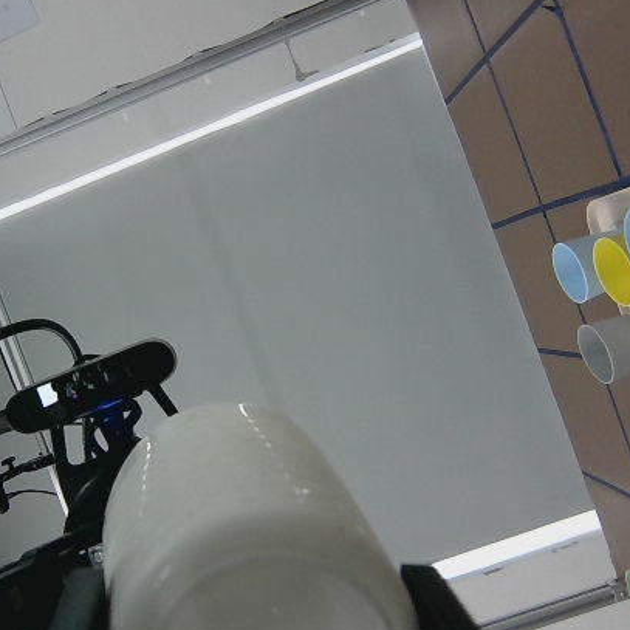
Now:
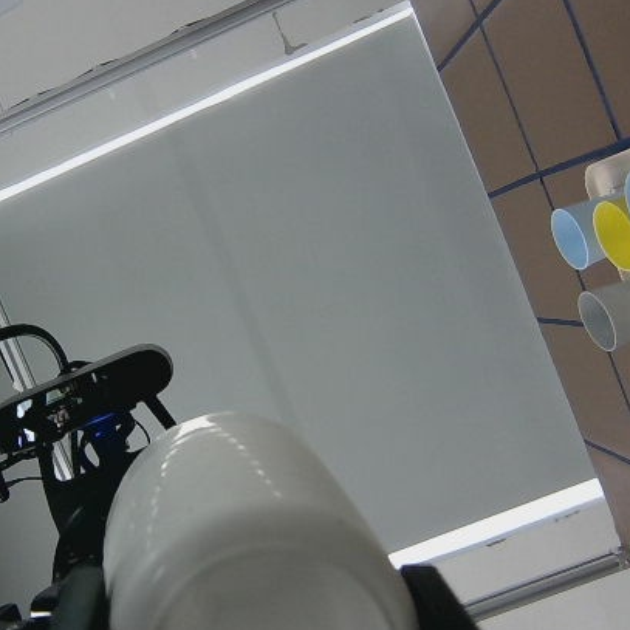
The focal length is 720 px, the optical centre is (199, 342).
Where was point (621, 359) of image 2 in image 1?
[619, 392]
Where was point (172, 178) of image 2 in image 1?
[181, 198]
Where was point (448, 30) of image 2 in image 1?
[456, 64]
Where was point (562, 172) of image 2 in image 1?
[564, 207]
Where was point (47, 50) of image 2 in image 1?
[62, 69]
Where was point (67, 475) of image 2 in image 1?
moved
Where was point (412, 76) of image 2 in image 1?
[420, 106]
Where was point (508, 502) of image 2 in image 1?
[506, 531]
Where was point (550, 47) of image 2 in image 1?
[555, 85]
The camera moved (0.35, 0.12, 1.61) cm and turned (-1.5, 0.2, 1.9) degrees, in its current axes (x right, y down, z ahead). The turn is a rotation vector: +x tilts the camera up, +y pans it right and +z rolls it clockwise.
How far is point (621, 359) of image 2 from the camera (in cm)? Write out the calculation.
In image 1: (619, 392)
Lens distortion: small
With the camera's turn undone = (619, 392) rotated by (1.5, -0.2, -1.9) degrees = (616, 359)
Parallax in x = 616 − 621 = -5 px, too small to triangulate
Estimated depth ≈ 101.9 cm
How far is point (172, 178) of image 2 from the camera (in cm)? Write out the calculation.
In image 1: (181, 198)
Lens distortion: small
With the camera's turn undone = (181, 198) rotated by (1.5, -0.2, -1.9) degrees = (173, 179)
Parallax in x = 173 − 172 = 1 px, too small to triangulate
Estimated depth ≈ 242.0 cm
